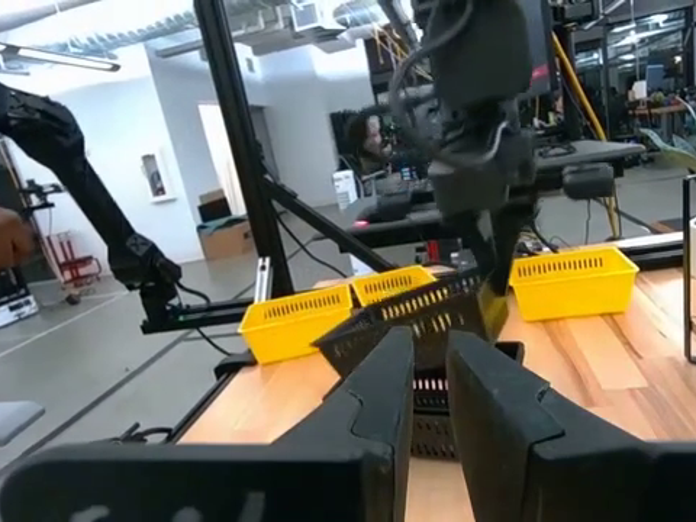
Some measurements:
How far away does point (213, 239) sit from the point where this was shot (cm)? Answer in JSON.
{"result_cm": 526.2}
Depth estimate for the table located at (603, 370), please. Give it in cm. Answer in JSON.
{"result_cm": 45.3}
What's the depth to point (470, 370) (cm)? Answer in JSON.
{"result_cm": 8.2}
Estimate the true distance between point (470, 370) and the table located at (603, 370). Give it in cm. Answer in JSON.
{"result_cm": 45.0}
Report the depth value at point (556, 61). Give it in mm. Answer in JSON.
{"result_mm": 999}
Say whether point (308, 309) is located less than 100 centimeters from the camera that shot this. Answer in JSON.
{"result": true}
